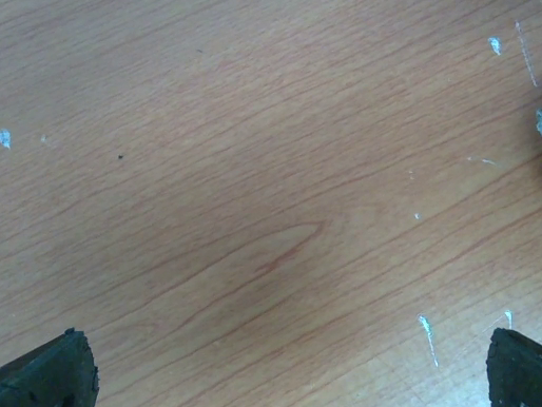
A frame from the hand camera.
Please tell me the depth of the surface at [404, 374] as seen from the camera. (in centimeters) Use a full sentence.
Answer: The surface at [404, 374] is at a depth of 15.0 centimetres.
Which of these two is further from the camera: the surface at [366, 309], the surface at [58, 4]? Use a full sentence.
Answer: When the surface at [366, 309] and the surface at [58, 4] are compared by camera distance, the farther is the surface at [58, 4].
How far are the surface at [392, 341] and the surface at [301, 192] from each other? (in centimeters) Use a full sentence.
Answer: A string stretched from the surface at [392, 341] to the surface at [301, 192] would measure 6.6 centimetres.
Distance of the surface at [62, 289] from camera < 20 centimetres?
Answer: Yes
